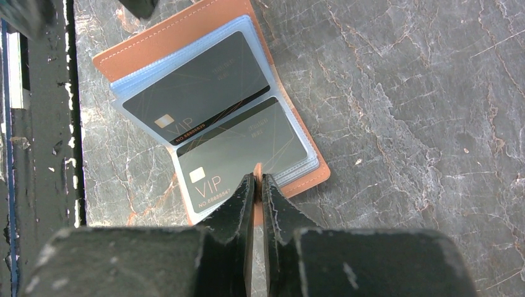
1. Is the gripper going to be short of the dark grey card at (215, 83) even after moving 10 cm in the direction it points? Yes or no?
no
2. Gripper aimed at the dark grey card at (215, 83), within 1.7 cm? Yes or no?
no
